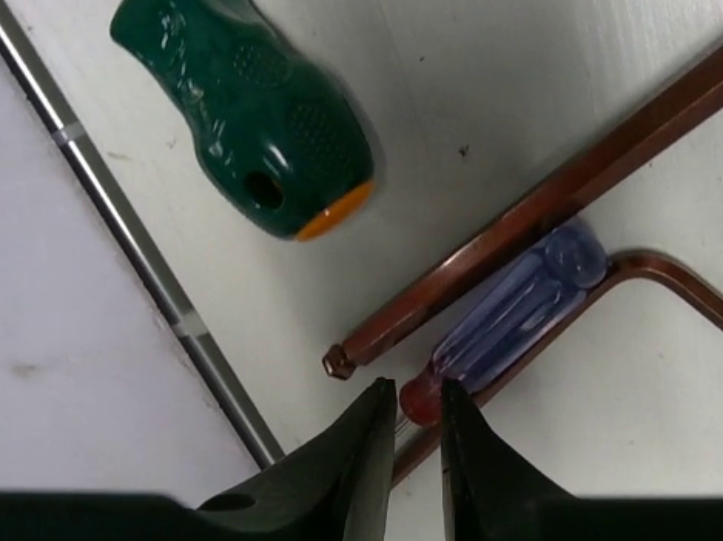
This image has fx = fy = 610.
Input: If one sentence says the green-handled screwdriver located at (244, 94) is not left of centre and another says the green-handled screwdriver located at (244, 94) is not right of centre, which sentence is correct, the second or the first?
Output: The second
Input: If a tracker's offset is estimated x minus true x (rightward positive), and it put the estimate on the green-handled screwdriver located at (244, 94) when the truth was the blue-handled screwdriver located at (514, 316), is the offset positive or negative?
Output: Negative
